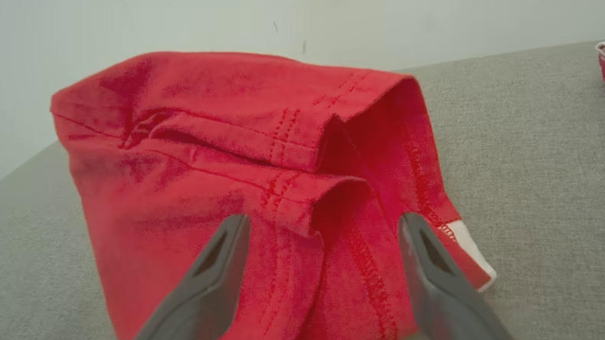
<question>what depth is the garment at column 214, row 141 at
Options: 253 millimeters | 162 millimeters</question>
<answer>162 millimeters</answer>
<question>please estimate depth for point column 354, row 86
Options: 236 millimeters | 345 millimeters | 506 millimeters | 161 millimeters</question>
<answer>161 millimeters</answer>
<question>Say which is nearer to the lens: point column 83, row 165 or point column 129, row 50.
Options: point column 83, row 165 | point column 129, row 50</question>
<answer>point column 83, row 165</answer>
<question>Please determine how far apart the garment at column 214, row 141 and point column 121, row 132 are.
Options: 93 millimeters | 53 millimeters</question>
<answer>53 millimeters</answer>
<question>What is the depth value of point column 135, row 163?
Options: 82 millimeters | 39 millimeters | 18 millimeters | 174 millimeters</question>
<answer>174 millimeters</answer>
<question>What's the depth of point column 223, row 90 in this frame?
Options: 82 millimeters | 55 millimeters | 121 millimeters | 179 millimeters</question>
<answer>179 millimeters</answer>
<question>At what distance from the camera does point column 121, row 132 appear?
Options: 529 millimeters | 110 millimeters | 313 millimeters | 185 millimeters</question>
<answer>185 millimeters</answer>
<question>depth of point column 118, row 191
Options: 178 millimeters | 305 millimeters | 904 millimeters | 525 millimeters</question>
<answer>178 millimeters</answer>
